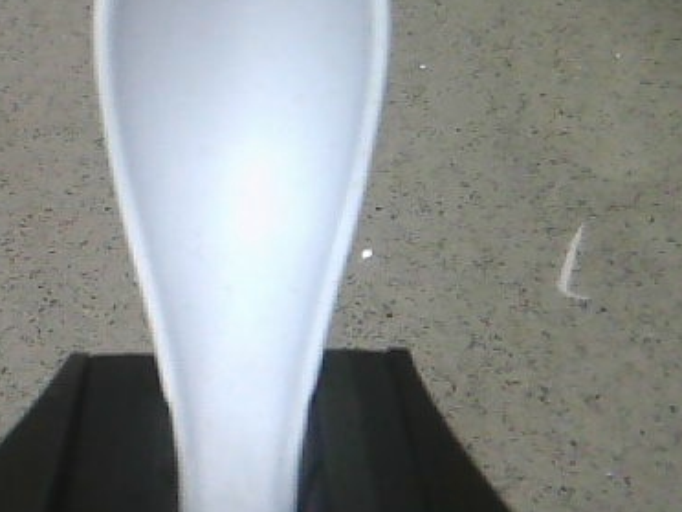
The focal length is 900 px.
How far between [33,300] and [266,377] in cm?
35.6

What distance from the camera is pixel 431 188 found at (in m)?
0.488

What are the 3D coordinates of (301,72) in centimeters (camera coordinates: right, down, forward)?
(-0.5, -2.4, 11.5)

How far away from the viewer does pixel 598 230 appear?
474 mm

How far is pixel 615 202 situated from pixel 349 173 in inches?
15.75

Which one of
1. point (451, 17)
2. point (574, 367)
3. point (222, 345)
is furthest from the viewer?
point (451, 17)

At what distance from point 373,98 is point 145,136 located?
0.030m

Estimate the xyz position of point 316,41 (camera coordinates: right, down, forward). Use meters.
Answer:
(-0.003, -0.027, 0.114)

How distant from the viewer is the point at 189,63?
0.372 ft

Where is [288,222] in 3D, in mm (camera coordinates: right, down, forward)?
(-6, -4, 110)

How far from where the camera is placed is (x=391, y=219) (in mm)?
472

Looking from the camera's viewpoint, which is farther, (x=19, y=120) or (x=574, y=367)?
(x=19, y=120)

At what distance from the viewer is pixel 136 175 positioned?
0.106 metres

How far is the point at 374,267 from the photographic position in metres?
0.453

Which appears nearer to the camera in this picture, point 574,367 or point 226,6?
point 226,6

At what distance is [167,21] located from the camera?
112 mm

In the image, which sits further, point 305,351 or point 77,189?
point 77,189

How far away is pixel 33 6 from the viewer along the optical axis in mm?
575

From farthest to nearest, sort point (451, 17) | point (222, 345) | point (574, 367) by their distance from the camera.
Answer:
point (451, 17)
point (574, 367)
point (222, 345)

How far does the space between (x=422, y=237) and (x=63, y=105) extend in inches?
8.91

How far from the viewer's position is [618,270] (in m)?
0.459

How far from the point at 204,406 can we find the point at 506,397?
326 mm

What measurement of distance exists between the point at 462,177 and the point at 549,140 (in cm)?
5.7
